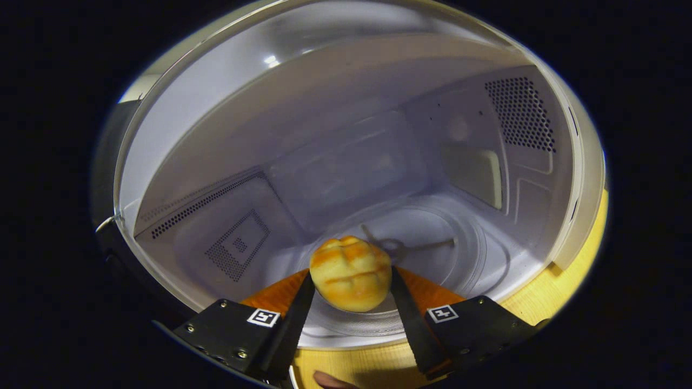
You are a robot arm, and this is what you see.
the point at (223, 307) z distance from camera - 5.9 centimetres
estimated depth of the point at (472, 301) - 6.3 centimetres
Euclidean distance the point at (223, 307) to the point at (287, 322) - 3.8 centimetres
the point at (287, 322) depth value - 6.6 centimetres
